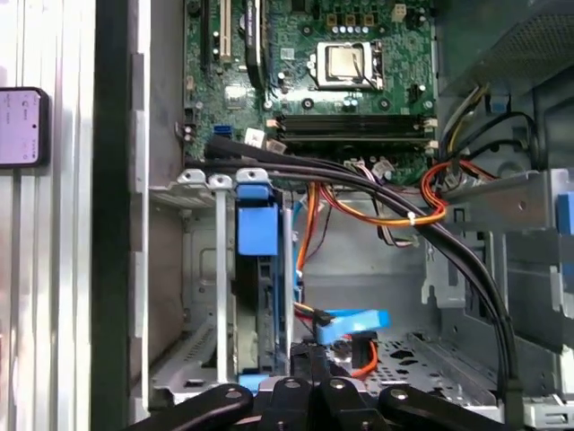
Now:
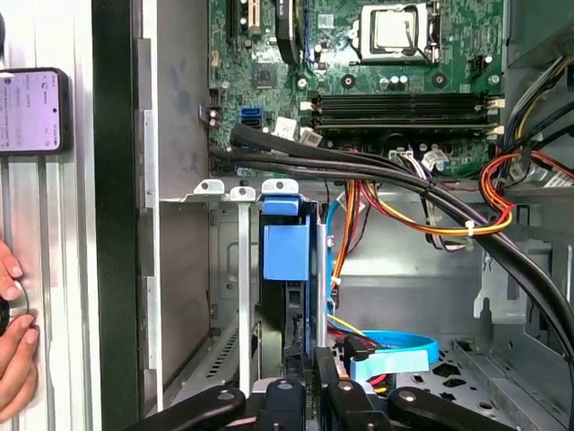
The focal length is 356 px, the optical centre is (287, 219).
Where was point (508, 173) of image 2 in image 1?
[444, 181]
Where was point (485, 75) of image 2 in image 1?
[421, 101]
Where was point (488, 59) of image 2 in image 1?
[422, 88]
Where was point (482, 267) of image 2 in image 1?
[426, 258]
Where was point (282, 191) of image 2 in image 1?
[253, 179]
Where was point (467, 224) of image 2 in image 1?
[409, 214]
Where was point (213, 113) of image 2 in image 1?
[187, 129]
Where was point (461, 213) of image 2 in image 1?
[405, 209]
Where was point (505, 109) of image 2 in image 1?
[438, 128]
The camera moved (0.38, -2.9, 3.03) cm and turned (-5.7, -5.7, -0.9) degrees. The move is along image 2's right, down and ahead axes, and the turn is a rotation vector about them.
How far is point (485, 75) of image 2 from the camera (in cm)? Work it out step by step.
In image 1: (421, 101)
Lens distortion: small
Without the rotation = (421, 101) rotated by (5.7, 5.7, 0.9) degrees = (472, 56)
Shift in y = 56 − 75 = -19 px
Pixels from centre = 56 − 219 = -163 px
Depth = (focal length × move down − pixels from centre × move ahead) / shift = (356 × (-2.9) − (-163) × 3.03) / (-19) = (-1032.4 − (-493.89)) / (-19) = -538.51 / (-19) = 28.3 cm
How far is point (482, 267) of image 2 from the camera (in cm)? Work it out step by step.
In image 1: (426, 258)
Lens distortion: small
Without the rotation = (426, 258) rotated by (5.7, 5.7, 0.9) degrees = (467, 226)
Shift in y = 226 − 267 = -41 px
Pixels from centre = 226 − 219 = 7 px
Depth = (focal length × move down − pixels from centre × move ahead) / shift = (356 × (-2.9) − 7 × 3.03) / (-41) = (-1032.4 − 21.21) / (-41) = -1053.61 / (-41) = 25.7 cm
